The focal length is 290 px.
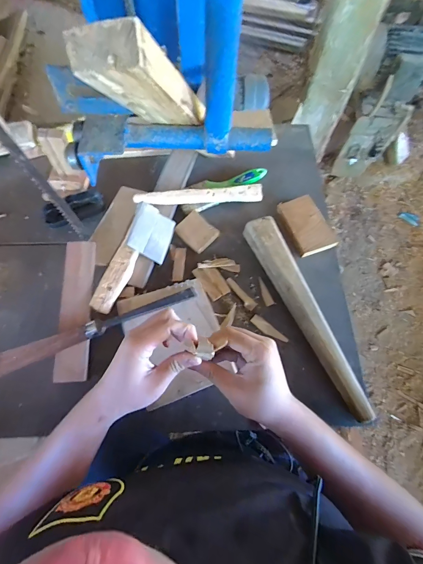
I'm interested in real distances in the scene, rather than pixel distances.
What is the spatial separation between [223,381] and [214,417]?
13.6cm

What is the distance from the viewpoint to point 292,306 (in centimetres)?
48.6

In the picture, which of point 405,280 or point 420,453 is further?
point 405,280

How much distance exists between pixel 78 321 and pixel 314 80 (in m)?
1.079

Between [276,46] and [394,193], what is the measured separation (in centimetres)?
113.9

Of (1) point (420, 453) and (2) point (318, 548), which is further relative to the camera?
(1) point (420, 453)

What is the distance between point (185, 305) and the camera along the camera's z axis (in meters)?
0.491

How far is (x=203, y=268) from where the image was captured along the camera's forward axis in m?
0.526

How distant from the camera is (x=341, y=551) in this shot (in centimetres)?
19.4

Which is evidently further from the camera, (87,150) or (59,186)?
(59,186)

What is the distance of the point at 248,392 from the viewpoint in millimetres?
332

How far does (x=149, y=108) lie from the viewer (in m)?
0.292

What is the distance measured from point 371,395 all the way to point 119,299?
113.7 centimetres

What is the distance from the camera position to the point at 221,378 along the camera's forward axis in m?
0.339

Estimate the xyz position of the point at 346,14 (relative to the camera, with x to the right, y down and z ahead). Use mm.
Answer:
(384, -764, 840)

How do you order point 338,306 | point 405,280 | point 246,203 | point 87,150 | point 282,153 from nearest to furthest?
point 87,150 < point 338,306 < point 246,203 < point 282,153 < point 405,280

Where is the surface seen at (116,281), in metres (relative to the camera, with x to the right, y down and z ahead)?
(-0.161, 0.000, 0.498)

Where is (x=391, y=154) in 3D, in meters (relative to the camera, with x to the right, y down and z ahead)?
(0.865, -0.614, 1.420)

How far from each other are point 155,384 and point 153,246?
0.276 meters

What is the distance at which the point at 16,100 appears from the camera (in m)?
1.556

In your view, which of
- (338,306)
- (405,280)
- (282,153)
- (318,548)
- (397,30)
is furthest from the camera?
(405,280)

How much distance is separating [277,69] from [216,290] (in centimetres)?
183.2

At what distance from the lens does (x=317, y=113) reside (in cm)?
107.4
